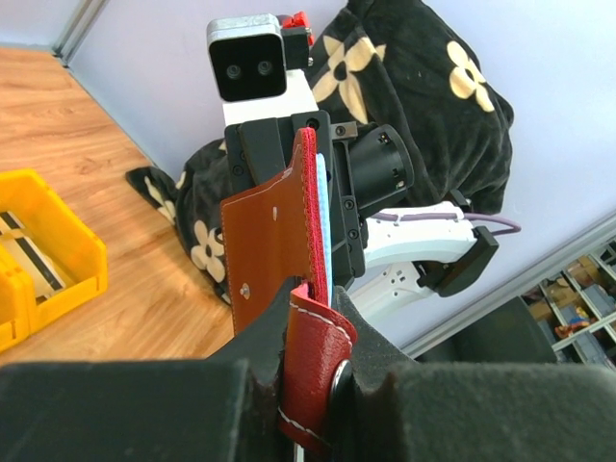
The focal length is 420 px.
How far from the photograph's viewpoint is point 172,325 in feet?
2.134

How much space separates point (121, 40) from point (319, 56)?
0.475 m

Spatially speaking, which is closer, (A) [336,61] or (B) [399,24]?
(B) [399,24]

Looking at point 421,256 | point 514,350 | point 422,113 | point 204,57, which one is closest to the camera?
point 421,256

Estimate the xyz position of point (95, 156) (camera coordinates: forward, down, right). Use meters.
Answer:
(0.768, -0.136, -0.388)

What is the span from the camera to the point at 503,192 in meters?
0.737

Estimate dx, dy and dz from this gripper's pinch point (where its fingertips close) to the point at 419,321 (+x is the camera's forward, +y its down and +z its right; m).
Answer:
(0.787, 0.187, 0.249)

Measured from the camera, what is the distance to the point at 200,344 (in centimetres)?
66.9

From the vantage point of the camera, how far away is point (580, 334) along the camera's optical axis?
4696 millimetres

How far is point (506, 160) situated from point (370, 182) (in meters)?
0.470

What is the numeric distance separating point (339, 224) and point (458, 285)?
1.174 feet

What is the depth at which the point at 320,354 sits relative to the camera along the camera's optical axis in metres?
0.080

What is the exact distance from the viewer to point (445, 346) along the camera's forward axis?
2598mm

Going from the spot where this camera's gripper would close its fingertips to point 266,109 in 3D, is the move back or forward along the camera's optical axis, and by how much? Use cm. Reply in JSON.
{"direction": "forward", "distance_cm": 10.5}

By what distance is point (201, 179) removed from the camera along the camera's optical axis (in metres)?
0.773

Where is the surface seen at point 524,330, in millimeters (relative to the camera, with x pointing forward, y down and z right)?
(2546, 625, 1357)

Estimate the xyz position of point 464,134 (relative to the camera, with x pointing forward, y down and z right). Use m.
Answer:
(0.635, -0.150, 0.242)

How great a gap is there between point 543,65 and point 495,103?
15.7cm

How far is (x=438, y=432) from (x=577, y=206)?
907mm

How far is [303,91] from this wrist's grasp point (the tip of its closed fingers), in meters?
0.157

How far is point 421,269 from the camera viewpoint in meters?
0.556

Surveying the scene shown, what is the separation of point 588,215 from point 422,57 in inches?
18.29

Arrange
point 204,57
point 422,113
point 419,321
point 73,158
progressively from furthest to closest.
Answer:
point 419,321 → point 204,57 → point 73,158 → point 422,113

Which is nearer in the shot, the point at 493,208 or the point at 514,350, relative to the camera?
the point at 493,208

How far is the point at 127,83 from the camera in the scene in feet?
3.036

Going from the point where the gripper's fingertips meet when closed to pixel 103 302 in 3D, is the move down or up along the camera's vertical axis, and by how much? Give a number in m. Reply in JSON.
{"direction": "down", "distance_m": 0.080}

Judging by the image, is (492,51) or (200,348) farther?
(492,51)
